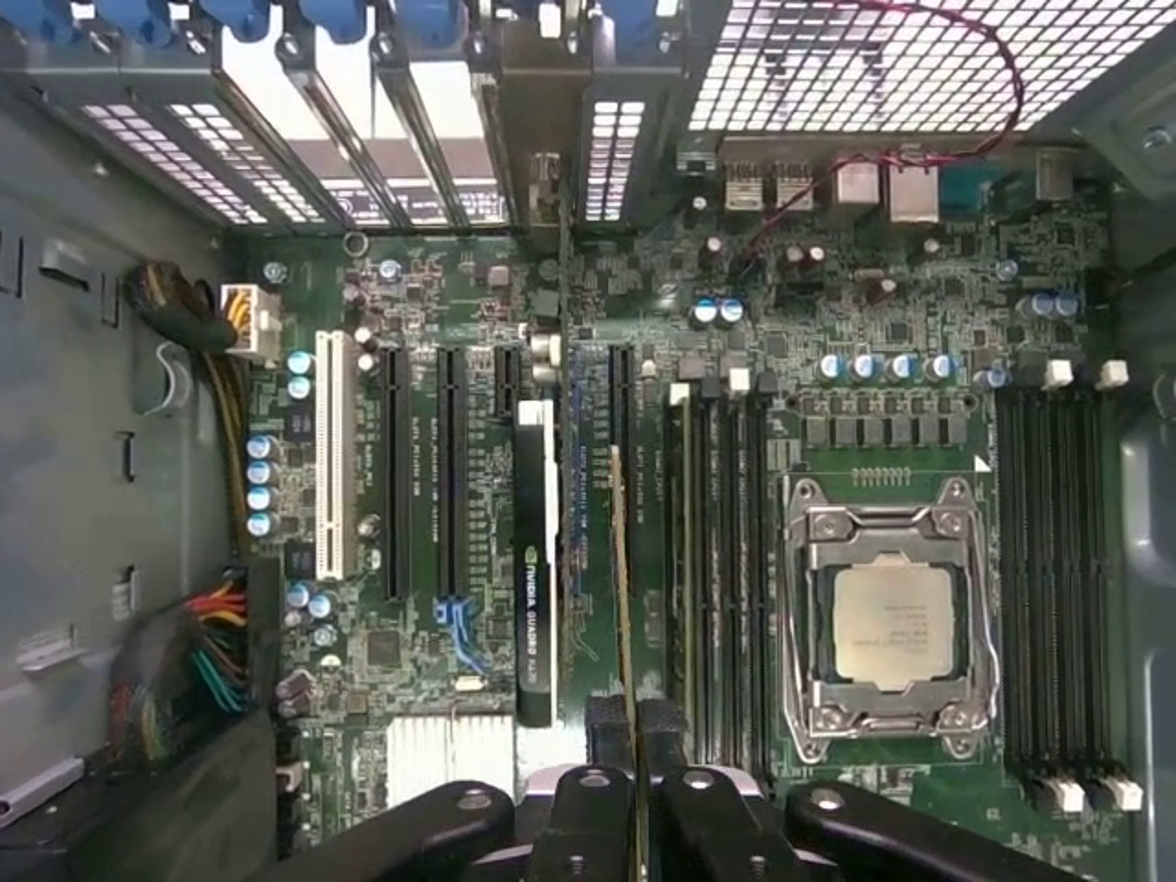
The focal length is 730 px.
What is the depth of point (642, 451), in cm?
26.6
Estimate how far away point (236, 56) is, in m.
0.157
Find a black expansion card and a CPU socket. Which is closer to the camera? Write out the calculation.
Black expansion card: pixel (535, 554), depth ≈ 19.5 cm
CPU socket: pixel (892, 616), depth ≈ 25.9 cm
Compare the depths: 19.5 < 25.9
Closer: black expansion card
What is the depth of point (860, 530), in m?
0.262
